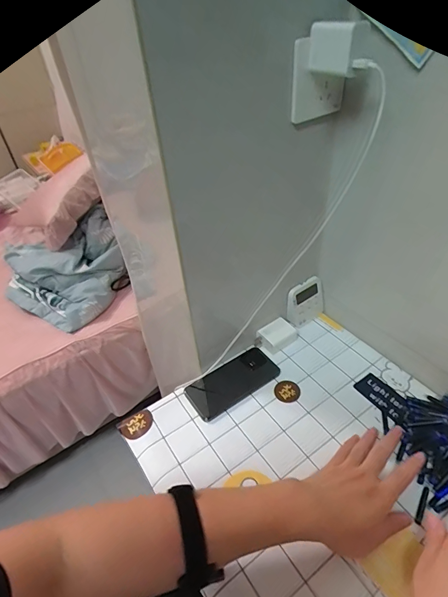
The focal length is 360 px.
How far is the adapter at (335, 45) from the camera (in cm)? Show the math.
Edges: (308, 45), (366, 45)
True size ~ 6.1 cm
Size in the image = 366 - 308 = 58 px
Distance = focal length * true size / size in the image = 360 * 6.1 / 58 = 37.9 cm
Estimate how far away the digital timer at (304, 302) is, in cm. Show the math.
Edges: (315, 276), (296, 328)
True size ~ 10.1 cm
Size in the image = sqrt((315 - 296)**2 + (328 - 276)**2) = 55 px
Distance = focal length * true size / size in the image = 360 * 10.1 / 55 = 66.1 cm
